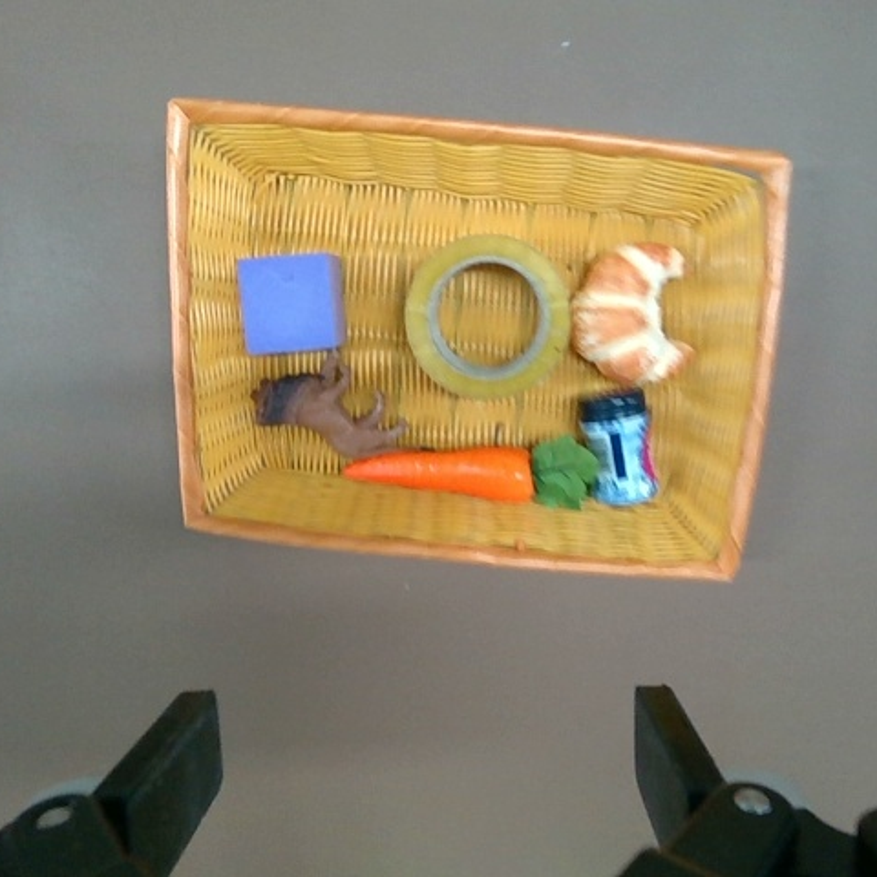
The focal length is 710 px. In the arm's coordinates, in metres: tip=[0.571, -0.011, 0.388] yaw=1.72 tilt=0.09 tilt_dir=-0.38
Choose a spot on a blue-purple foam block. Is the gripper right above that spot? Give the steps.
Blue-purple foam block: at (291, 293)
Going straight down, the gripper lands at: (480, 421)
Gap right in the picture ≈ -0.120 m
Gap up in the picture ≈ 0.097 m
Picture right, in the arm's axes = (cos(yaw), sin(yaw)) = (cos(1.72), sin(1.72)) = (-0.149, 0.989)
Picture up, in the arm's axes = (-sin(yaw), cos(yaw)) = (-0.989, -0.149)
Move = gap right · picture right + gap up · picture up = -0.120 · (-0.149, 0.989) + 0.097 · (-0.989, -0.149) = (-0.078, -0.133) m
Target = tip + move = (0.571, -0.011) + (-0.078, -0.133) = (0.493, -0.144) m
Length of the move = √((-0.078)² + (-0.133)²) = 0.154 m
Lined up (within 0.02 m)? 0.154 ≥ 0.02, so no
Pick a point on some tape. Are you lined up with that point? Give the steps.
Tape: at (468, 379)
Going straight down, the gripper lands at: (480, 421)
Gap right in the picture ≈ -0.006 m
Gap up in the picture ≈ 0.036 m
Picture right, in the arm's axes = (cos(yaw), sin(yaw)) = (cos(1.72), sin(1.72)) = (-0.149, 0.989)
Picture up, in the arm's axes = (-sin(yaw), cos(yaw)) = (-0.989, -0.149)
Move = gap right · picture right + gap up · picture up = -0.006 · (-0.149, 0.989) + 0.036 · (-0.989, -0.149) = (-0.035, -0.011) m
Target = tip + move = (0.571, -0.011) + (-0.035, -0.011) = (0.536, -0.022) m
Length of the move = √((-0.035)² + (-0.011)²) = 0.037 m
Lined up (within 0.02 m)? 0.037 ≥ 0.02, so no
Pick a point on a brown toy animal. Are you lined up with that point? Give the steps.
Brown toy animal: at (302, 401)
Going straight down, the gripper lands at: (480, 421)
Gap right in the picture ≈ -0.126 m
Gap up in the picture ≈ 0.022 m
Picture right, in the arm's axes = (cos(yaw), sin(yaw)) = (cos(1.72), sin(1.72)) = (-0.149, 0.989)
Picture up, in the arm's axes = (-sin(yaw), cos(yaw)) = (-0.989, -0.149)
Move = gap right · picture right + gap up · picture up = -0.126 · (-0.149, 0.989) + 0.022 · (-0.989, -0.149) = (-0.003, -0.128) m
Target = tip + move = (0.571, -0.011) + (-0.003, -0.128) = (0.568, -0.139) m
Length of the move = √((-0.003)² + (-0.128)²) = 0.128 m
Lined up (within 0.02 m)? 0.128 ≥ 0.02, so no
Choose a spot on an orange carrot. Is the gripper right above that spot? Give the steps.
Orange carrot: at (494, 474)
Going straight down, the gripper lands at: (480, 421)
Gap right in the picture ≈ 0.011 m
Gap up in the picture ≈ -0.034 m
Picture right, in the arm's axes = (cos(yaw), sin(yaw)) = (cos(1.72), sin(1.72)) = (-0.149, 0.989)
Picture up, in the arm's axes = (-sin(yaw), cos(yaw)) = (-0.989, -0.149)
Move = gap right · picture right + gap up · picture up = 0.011 · (-0.149, 0.989) + (-0.034) · (-0.989, -0.149) = (0.032, 0.016) m
Target = tip + move = (0.571, -0.011) + (0.032, 0.016) = (0.603, 0.005) m
Length of the move = √(0.032² + 0.016²) = 0.036 m
Lined up (within 0.02 m)? 0.036 ≥ 0.02, so no
